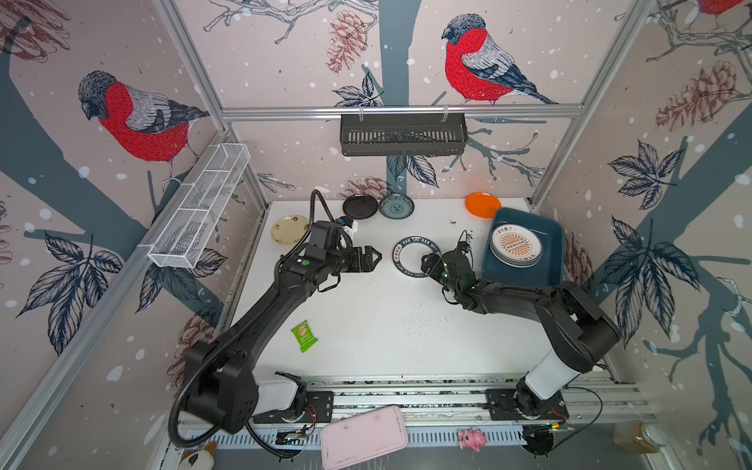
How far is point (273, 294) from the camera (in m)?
0.512
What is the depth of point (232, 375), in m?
0.394
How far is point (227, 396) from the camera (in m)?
0.398
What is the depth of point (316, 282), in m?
0.583
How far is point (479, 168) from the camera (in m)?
1.152
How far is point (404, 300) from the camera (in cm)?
93.8
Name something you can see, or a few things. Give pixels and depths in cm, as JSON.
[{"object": "small green patterned plate", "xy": [394, 205], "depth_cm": 121.1}, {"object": "green snack packet", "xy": [302, 331], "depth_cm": 86.1}, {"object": "orange plastic plate", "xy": [485, 205], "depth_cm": 120.5}, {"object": "white wire mesh shelf", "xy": [178, 244], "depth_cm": 70.6}]
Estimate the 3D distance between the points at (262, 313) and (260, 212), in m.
0.887
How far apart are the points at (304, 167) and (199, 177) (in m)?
0.403
